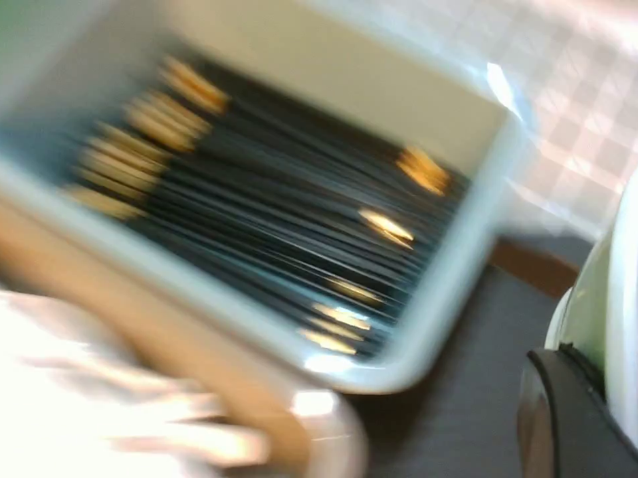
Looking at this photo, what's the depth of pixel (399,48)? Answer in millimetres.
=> about 392 mm
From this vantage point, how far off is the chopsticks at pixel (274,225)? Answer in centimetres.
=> about 43.5 cm
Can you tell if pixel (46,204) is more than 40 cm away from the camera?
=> no
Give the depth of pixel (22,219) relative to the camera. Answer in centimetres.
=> about 34.5 cm
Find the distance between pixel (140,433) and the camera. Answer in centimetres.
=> about 32.5 cm
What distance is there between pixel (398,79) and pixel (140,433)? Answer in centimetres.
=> about 27.2 cm
